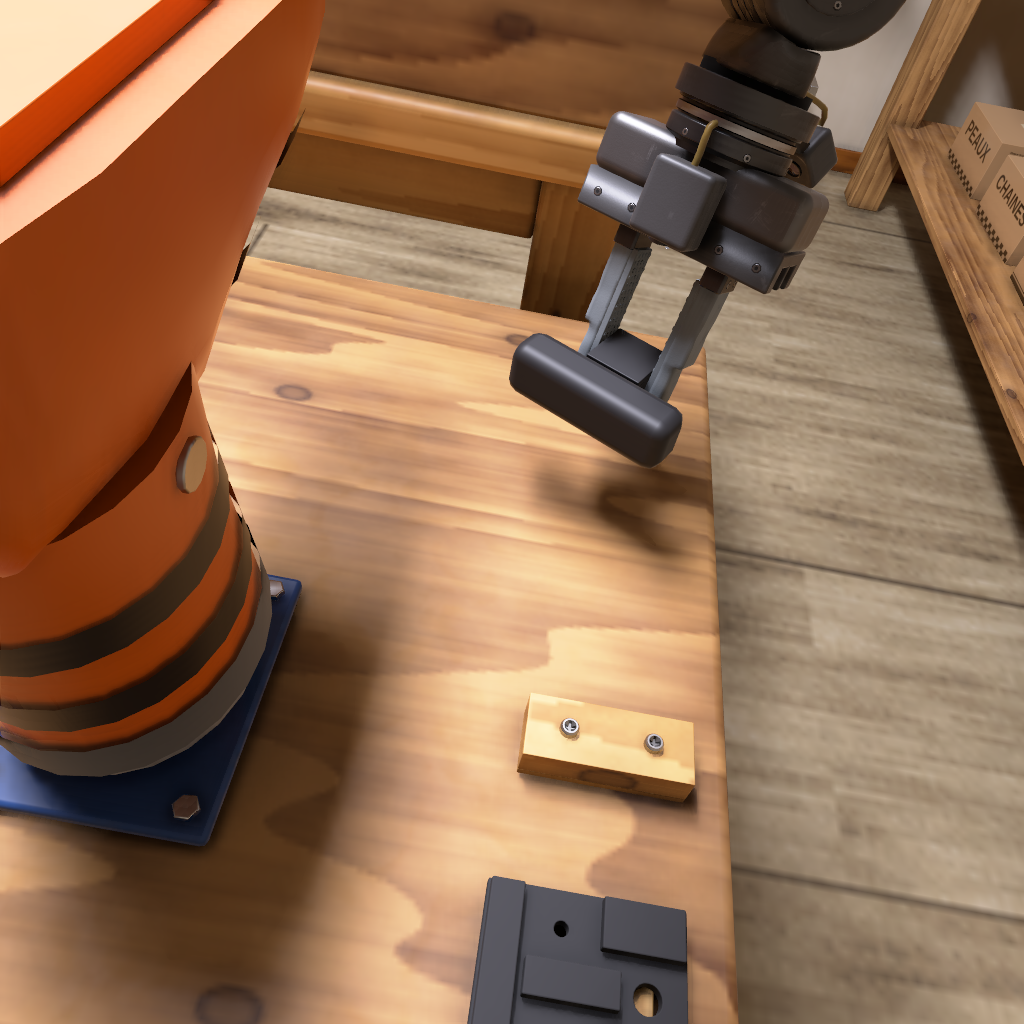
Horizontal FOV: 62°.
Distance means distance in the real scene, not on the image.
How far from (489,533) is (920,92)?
2.371 metres

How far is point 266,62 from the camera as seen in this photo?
261 millimetres

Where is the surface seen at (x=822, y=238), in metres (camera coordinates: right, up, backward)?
(0.866, 0.762, -2.357)

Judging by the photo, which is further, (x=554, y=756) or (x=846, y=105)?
(x=846, y=105)

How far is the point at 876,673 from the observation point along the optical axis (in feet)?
4.549

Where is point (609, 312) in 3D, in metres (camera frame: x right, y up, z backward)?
(0.053, 0.109, -0.463)

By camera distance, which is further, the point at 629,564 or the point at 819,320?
the point at 819,320

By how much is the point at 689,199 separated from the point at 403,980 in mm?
356

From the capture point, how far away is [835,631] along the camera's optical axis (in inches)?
56.41

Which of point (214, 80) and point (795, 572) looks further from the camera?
point (795, 572)

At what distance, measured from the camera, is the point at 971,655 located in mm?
1440

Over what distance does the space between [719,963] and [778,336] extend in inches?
72.34

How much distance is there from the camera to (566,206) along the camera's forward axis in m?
0.677

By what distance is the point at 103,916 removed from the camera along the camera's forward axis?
1.093 ft

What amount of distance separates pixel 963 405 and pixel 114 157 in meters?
2.068

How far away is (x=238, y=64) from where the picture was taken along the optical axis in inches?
9.47

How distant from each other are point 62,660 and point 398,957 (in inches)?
7.06

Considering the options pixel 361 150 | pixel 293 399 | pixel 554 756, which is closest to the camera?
pixel 554 756

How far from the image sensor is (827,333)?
204.0 centimetres

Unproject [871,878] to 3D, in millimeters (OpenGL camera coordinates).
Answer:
(491, -501, -1155)

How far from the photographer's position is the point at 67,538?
8.75 inches

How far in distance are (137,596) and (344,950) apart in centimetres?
17.3

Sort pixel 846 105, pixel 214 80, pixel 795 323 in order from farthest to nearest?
1. pixel 846 105
2. pixel 795 323
3. pixel 214 80
